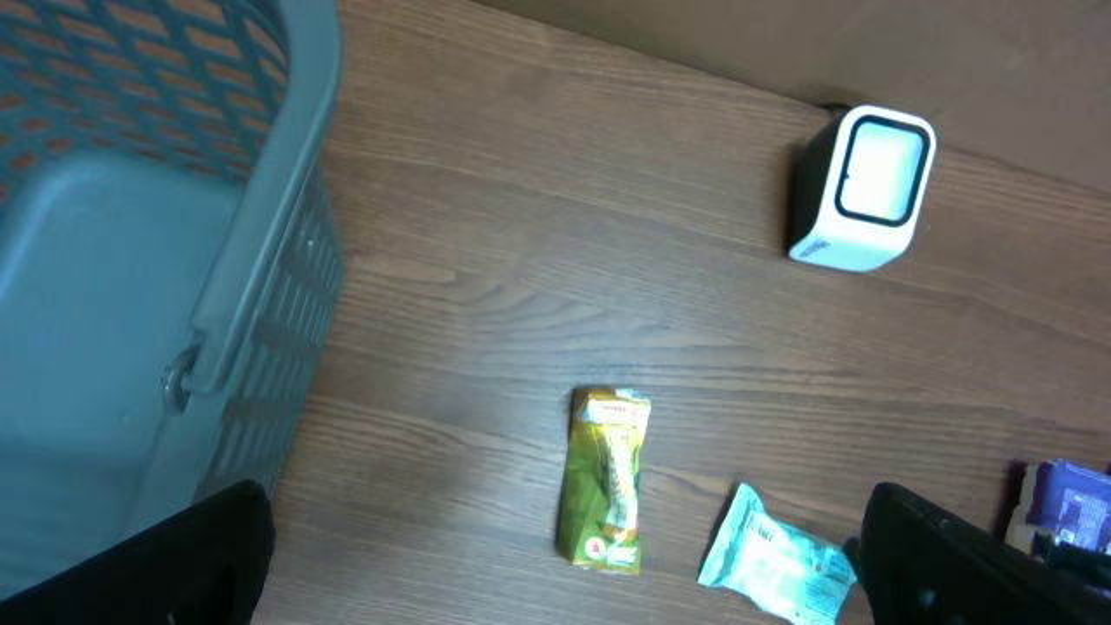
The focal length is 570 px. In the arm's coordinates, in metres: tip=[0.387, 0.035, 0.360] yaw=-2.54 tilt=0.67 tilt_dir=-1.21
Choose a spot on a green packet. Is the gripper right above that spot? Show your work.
Green packet: at (785, 566)
Spot straight below the gripper: (471, 444)
Gap right in the picture ~ 0.251 m
Gap up in the picture ~ -0.096 m
Picture right, in the arm's axes = (cos(yaw), sin(yaw)) = (cos(-2.54), sin(-2.54)) = (-0.824, -0.566)
Picture up, in the arm's axes = (-sin(yaw), cos(yaw)) = (0.566, -0.824)
Move = gap right * picture right + gap up * picture up = 0.251 * (-0.824, -0.566) + (-0.096) * (0.566, -0.824) = (-0.261, -0.063) m
Goal = tip + move = (0.387, 0.035) + (-0.261, -0.063) = (0.126, -0.028) m
Length of the move = sqrt((-0.261)**2 + (-0.063)**2) = 0.268 m
Lined up (within 0.02 m)? 0.268 >= 0.02, so no
